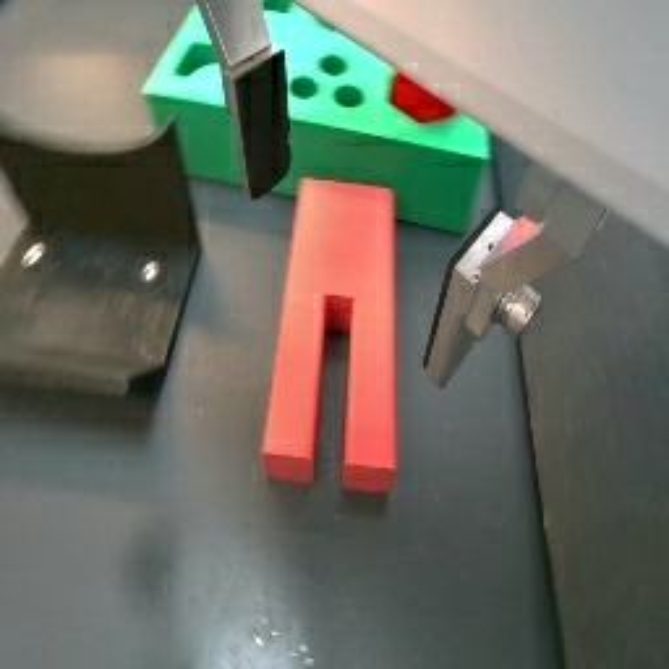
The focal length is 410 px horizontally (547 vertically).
Query: distance camera the spot at pixel (x=97, y=479)
[centimetres] Leave out the unit.
Result: 20.5
Query: The spot at pixel (x=134, y=126) farther than the spot at pixel (x=398, y=484) by (centimetres)? Leave out the unit.
Result: 12.5
Query: I'm wondering how far the spot at pixel (x=398, y=484) is from the spot at pixel (x=97, y=479). [centimetres] Leave out the unit.
Result: 15.3
Query: Let me check the distance from the spot at pixel (x=134, y=126) to the spot at pixel (x=599, y=299). [centimetres] Leave out the unit.
Result: 34.7
Query: Estimate the distance from the camera to the spot at pixel (x=599, y=299). [centimetres] Leave out the unit.
Result: 21.5
Query: What's the distance to the spot at pixel (x=145, y=317) from the camera position (centimetres)? Leave out the unit.
Result: 24.2
